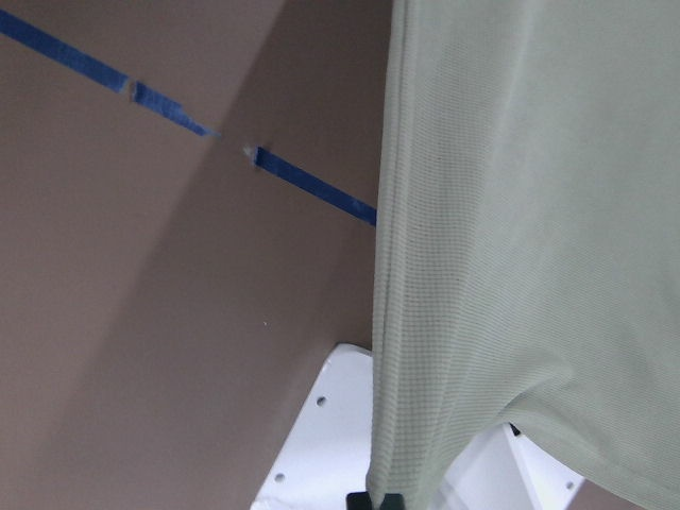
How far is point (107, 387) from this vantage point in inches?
11.34

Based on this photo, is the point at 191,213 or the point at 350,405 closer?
the point at 191,213

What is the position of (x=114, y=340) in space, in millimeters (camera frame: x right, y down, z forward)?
(-130, 47, 283)

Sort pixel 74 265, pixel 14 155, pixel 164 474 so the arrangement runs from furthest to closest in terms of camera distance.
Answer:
1. pixel 164 474
2. pixel 74 265
3. pixel 14 155

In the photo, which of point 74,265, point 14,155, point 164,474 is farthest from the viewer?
point 164,474

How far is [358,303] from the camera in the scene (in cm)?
32.1

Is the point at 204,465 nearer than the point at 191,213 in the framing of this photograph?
No

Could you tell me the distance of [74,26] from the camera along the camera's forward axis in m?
0.24

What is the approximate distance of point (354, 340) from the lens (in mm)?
326

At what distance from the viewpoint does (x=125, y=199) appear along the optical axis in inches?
10.48

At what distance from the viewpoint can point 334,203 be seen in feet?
0.99

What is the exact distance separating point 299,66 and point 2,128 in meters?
0.15

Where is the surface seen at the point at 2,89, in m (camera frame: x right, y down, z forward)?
(-0.164, -0.082, 0.239)

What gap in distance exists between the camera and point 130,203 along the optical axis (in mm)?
267

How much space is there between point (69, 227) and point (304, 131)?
138 mm

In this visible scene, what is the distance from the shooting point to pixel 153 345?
0.29m

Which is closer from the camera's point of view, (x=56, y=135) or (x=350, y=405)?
(x=56, y=135)

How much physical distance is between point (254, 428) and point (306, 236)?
0.13 metres

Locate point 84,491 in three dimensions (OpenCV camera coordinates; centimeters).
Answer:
(-15.6, 14.3, 30.0)

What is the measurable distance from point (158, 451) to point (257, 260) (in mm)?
135

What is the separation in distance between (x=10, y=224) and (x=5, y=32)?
93 millimetres

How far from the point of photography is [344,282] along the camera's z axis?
0.32 m

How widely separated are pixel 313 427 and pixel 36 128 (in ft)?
0.78
